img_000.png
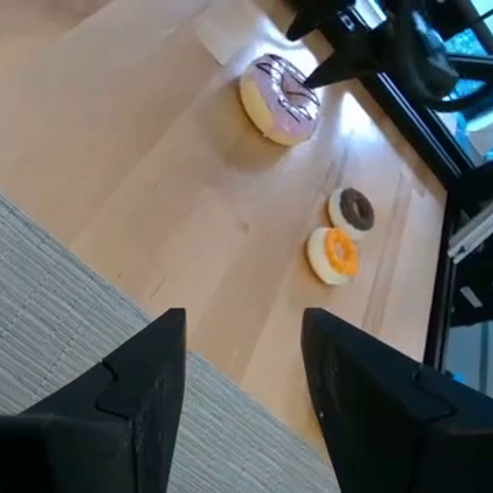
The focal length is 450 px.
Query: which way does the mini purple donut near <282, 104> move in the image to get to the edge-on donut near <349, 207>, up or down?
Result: down
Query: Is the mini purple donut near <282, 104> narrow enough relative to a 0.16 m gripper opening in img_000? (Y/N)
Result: Y.
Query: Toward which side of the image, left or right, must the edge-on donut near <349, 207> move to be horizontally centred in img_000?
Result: left
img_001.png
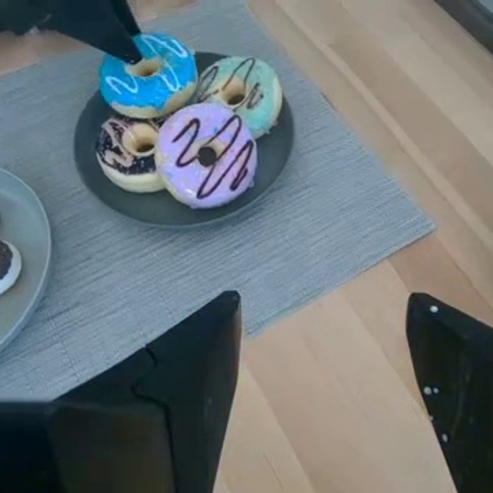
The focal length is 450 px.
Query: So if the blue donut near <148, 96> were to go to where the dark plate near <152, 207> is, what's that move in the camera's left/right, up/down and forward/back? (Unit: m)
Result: right: 0.00; down: 0.09; forward: 0.01
